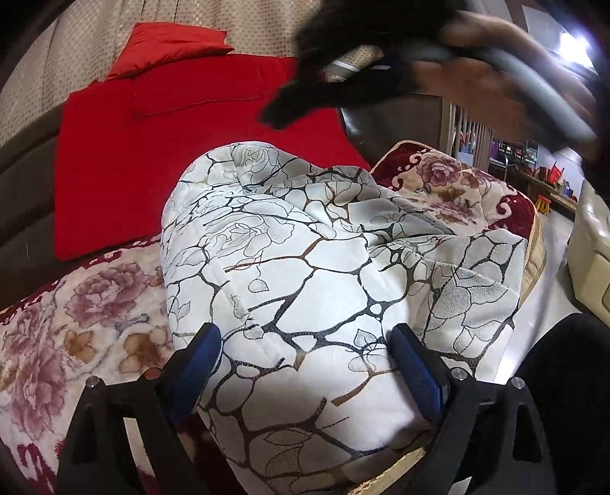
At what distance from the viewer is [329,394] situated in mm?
82

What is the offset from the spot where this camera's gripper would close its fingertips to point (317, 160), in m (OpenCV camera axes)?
(0.031, -0.318, 0.488)

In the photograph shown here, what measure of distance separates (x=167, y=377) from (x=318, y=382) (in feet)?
0.194

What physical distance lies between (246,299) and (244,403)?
0.053 m

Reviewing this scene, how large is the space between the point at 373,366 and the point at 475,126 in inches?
57.35

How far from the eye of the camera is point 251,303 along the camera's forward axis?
0.378 feet

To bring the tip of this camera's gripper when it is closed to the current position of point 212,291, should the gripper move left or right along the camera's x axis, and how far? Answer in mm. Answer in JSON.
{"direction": "left", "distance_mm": 53}

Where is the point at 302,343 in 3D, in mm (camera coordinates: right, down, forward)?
(-1, 37, 100)

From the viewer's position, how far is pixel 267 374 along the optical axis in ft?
0.299

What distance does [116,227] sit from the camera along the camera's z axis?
369mm

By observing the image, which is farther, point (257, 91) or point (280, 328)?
point (257, 91)

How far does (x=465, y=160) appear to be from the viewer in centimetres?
89.7

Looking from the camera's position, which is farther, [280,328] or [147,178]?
[147,178]

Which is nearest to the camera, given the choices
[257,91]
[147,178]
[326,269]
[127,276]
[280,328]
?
[280,328]

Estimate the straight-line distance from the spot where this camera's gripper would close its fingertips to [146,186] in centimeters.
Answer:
48.8

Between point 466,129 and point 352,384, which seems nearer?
point 352,384

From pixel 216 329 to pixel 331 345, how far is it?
53 mm

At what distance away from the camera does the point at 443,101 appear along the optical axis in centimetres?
65.6

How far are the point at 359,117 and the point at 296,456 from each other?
1.077 metres

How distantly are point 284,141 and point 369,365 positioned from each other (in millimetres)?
619

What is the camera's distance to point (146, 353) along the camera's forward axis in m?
0.157

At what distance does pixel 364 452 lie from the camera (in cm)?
6.3

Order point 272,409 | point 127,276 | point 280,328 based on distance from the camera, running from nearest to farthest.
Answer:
point 272,409 < point 280,328 < point 127,276

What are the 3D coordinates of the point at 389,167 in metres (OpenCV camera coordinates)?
(0.243, -0.272, 0.614)

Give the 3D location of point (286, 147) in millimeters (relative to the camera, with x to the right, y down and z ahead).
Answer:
(-52, -307, 577)

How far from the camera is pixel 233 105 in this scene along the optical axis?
517 mm

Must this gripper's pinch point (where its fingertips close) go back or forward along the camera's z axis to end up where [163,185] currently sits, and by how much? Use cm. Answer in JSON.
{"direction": "forward", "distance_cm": 29.4}
